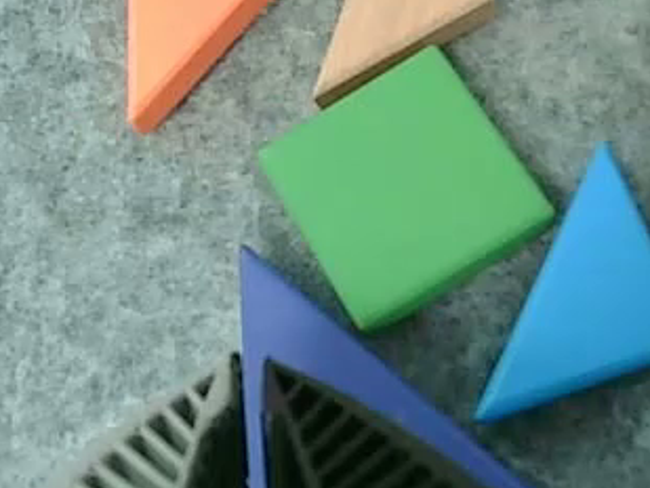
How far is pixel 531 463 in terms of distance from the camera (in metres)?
0.146

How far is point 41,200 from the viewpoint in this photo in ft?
0.554

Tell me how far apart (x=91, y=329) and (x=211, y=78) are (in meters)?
0.048

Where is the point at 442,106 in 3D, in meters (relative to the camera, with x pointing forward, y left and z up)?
(0.149, -0.018, 0.022)

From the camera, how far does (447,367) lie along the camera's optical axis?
155 millimetres

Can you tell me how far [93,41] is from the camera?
0.175 m

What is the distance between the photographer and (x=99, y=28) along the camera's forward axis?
176 mm

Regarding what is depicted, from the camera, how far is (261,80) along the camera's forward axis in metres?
0.169

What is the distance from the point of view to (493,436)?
14.8cm

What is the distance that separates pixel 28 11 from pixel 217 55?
1.59 inches

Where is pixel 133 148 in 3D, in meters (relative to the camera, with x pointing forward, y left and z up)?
(0.169, 0.034, 0.017)

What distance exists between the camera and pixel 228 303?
0.528ft

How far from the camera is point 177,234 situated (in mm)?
164

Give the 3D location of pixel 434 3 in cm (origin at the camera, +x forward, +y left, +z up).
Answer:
(15.8, -1.8, 4.0)

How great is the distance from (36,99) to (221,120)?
1.38 inches

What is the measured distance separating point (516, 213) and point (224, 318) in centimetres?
5.1

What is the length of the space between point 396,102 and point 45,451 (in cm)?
8.0

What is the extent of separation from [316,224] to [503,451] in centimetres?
4.5
